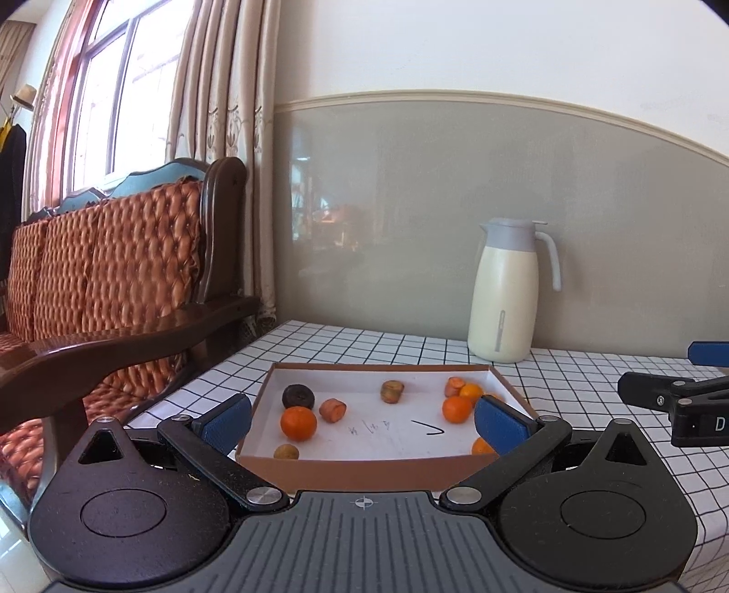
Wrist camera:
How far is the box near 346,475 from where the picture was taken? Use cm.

about 28.8cm

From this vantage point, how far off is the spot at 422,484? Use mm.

about 296mm

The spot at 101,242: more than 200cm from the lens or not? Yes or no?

no

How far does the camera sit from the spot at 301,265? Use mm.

about 839mm

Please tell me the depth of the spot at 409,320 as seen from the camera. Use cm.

about 79.5cm

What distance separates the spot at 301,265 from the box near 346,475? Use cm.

about 62.8cm

